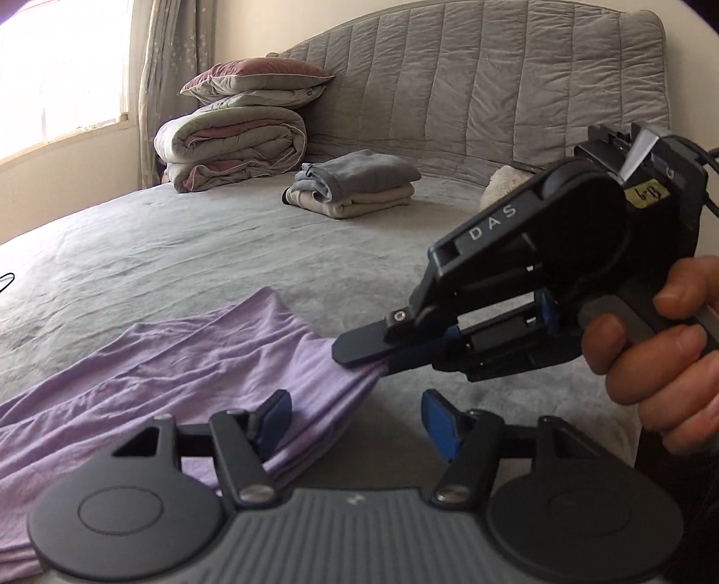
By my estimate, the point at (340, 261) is 14.8 inches from the camera.
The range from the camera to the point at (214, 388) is 7.0 inches.
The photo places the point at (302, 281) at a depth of 13.0 inches.
